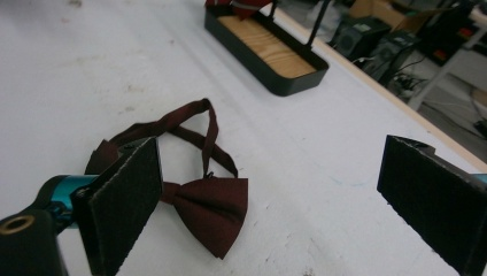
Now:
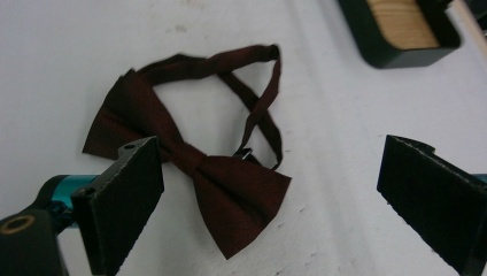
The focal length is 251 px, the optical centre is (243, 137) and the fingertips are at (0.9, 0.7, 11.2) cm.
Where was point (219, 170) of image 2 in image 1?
[193, 189]
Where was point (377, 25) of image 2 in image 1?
[272, 69]
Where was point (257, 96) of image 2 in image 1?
[204, 136]
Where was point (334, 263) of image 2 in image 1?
[306, 237]
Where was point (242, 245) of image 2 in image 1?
[230, 242]
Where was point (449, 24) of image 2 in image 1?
[317, 56]
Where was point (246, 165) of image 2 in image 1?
[212, 179]
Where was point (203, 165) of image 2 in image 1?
[180, 189]
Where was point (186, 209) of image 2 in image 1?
[176, 237]
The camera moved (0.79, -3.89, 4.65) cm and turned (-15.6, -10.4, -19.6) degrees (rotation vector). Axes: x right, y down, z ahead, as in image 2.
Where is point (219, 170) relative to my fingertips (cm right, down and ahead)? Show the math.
In image 1: (193, 189)
Lens distortion: small
Corrected for the turn = (193, 189) rotated by (15.6, 10.4, 19.6) degrees = (236, 109)
Disparity in y = 109 - 170 = -61 px
Pixels from centre = 109 - 137 = -28 px
Depth = (focal length * move down - pixels from centre * move ahead) / disparity = (251 * (-3.89) - (-28) * 4.65) / (-61) = (-976.39 - (-130.2)) / (-61) = -846.19 / (-61) = 13.9 cm
Right of the camera = (x - centre x) * depth / focal length = (219 - 243) * 13.9 / 251 = -1.3 cm
Down from the camera = (y - centre y) * depth / focal length = (170 - 137) * 13.9 / 251 = 1.8 cm
From the fingertips = (right, down, depth) - fingertips = (-1.3, 1.8, 13.9) - (0.9, 0.7, 11.2) = (-2.2, 1.1, 2.7) cm
Would the fingertips close on that exact spot? no
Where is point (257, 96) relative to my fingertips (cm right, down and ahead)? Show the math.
In image 1: (204, 136)
Lens distortion: small
Corrected for the turn = (204, 136) rotated by (15.6, 10.4, 19.6) degrees = (263, 62)
Disparity in y = 62 - 96 = -34 px
Pixels from centre = 62 - 137 = -75 px
Depth = (focal length * move down - pixels from centre * move ahead) / disparity = (251 * (-3.89) - (-75) * 4.65) / (-34) = (-976.39 - (-348.75)) / (-34) = -627.64 / (-34) = 18.5 cm
Right of the camera = (x - centre x) * depth / focal length = (257 - 243) * 18.5 / 251 = 1.0 cm
Down from the camera = (y - centre y) * depth / focal length = (96 - 137) * 18.5 / 251 = -3.0 cm
From the fingertips = (right, down, depth) - fingertips = (1.0, -3.0, 18.5) - (0.9, 0.7, 11.2) = (0.1, -3.7, 7.3) cm
Would the fingertips close on that exact spot? no
